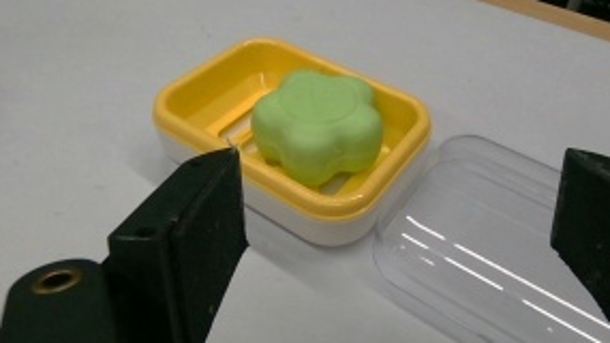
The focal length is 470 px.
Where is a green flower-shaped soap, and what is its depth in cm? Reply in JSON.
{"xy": [317, 123], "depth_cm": 21.6}
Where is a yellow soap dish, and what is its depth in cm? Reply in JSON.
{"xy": [187, 95], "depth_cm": 25.1}
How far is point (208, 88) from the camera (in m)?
0.263
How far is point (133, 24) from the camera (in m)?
0.356
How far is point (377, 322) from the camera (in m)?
0.197
